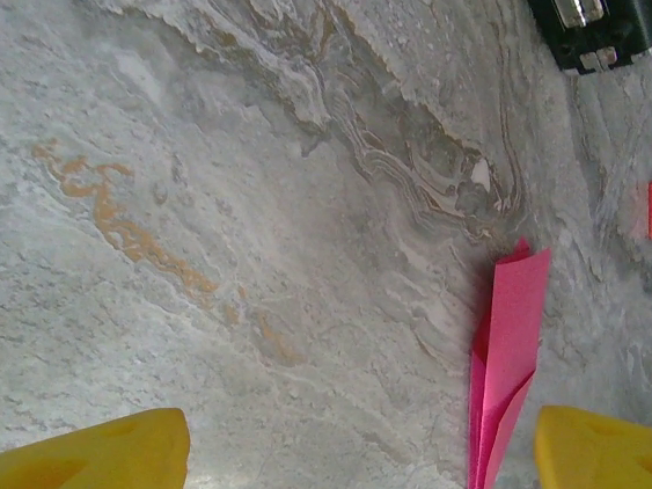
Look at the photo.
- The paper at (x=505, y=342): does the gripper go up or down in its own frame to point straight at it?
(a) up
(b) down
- (b) down
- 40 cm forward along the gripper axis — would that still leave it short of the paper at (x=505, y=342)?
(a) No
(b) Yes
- (a) No
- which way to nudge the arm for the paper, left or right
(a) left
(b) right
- (b) right
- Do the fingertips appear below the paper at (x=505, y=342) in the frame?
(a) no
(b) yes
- (b) yes
